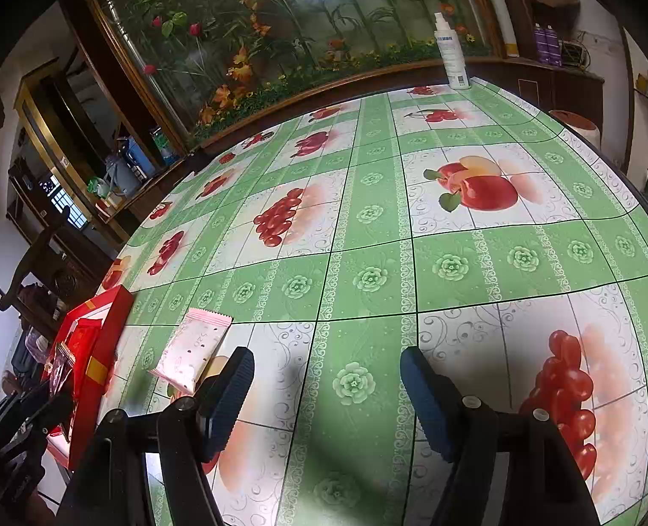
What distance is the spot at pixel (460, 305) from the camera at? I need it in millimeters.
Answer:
It's roughly 127 mm from the lens.
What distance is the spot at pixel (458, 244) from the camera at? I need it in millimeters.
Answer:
It's roughly 155 mm from the lens.
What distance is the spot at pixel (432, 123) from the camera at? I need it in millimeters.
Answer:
It's roughly 296 mm from the lens.
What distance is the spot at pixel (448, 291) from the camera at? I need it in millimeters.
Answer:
It's roughly 136 mm from the lens.
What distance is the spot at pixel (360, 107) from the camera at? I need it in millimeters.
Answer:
It's roughly 462 mm from the lens.
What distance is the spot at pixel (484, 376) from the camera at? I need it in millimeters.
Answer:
It's roughly 97 mm from the lens.
